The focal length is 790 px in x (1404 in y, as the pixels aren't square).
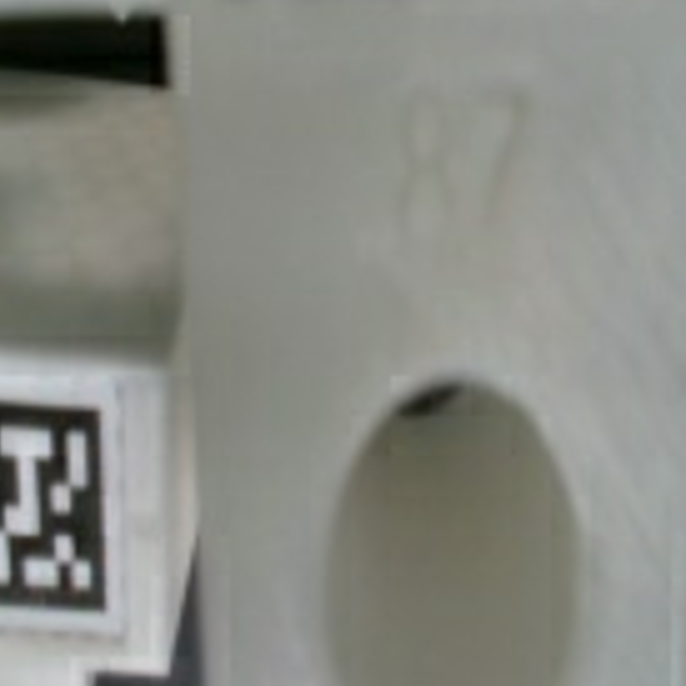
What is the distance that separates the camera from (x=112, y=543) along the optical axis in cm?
12.6

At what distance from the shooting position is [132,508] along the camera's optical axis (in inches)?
4.90

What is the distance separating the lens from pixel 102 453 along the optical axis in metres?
0.12

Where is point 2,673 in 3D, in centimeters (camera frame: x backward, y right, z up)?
(-21.3, -9.1, -5.0)

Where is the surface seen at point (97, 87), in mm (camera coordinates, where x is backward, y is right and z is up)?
(-204, -63, 37)

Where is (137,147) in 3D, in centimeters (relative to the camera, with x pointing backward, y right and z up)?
(-17.8, -4.6, 2.4)

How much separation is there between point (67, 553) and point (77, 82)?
10.0cm

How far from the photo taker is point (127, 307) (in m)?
0.13

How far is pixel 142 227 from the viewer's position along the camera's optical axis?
0.15 meters

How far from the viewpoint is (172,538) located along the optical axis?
5.06 inches

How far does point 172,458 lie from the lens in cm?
12.6

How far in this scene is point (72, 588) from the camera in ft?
0.42

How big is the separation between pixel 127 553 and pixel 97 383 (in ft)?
0.06

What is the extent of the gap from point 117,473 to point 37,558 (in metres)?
0.02

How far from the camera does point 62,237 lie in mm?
144
